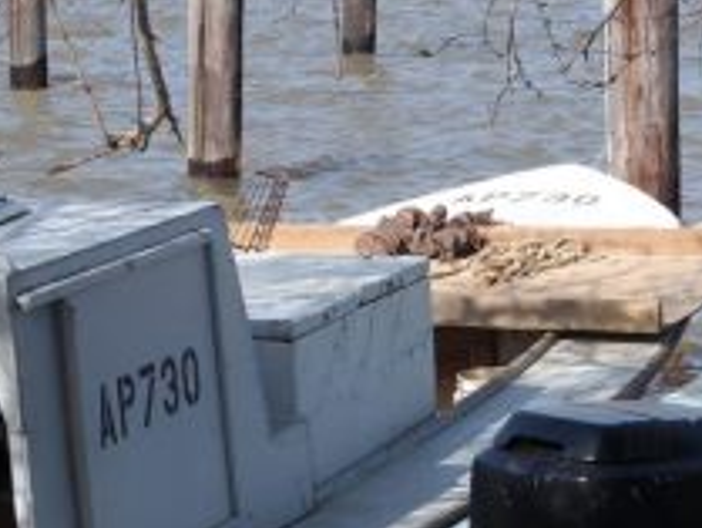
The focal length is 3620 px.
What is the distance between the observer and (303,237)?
48.2 feet

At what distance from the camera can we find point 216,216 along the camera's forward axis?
10.6 metres

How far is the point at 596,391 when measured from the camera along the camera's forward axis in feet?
41.4

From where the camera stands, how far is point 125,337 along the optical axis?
9.96 meters

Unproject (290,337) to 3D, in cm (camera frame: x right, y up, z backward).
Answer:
(-18, -23, -1120)

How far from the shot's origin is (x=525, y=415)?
7.38 meters

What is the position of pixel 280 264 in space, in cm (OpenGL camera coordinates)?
(-24, 0, -1227)

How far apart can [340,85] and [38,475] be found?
70.0ft

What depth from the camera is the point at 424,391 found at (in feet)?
40.2

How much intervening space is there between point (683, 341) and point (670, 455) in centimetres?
652

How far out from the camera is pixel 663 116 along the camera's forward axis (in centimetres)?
1718

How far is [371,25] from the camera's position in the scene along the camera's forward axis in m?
32.3

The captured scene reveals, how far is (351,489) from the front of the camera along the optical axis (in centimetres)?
1150

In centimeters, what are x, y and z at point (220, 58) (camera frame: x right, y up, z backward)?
(-80, 126, -2249)
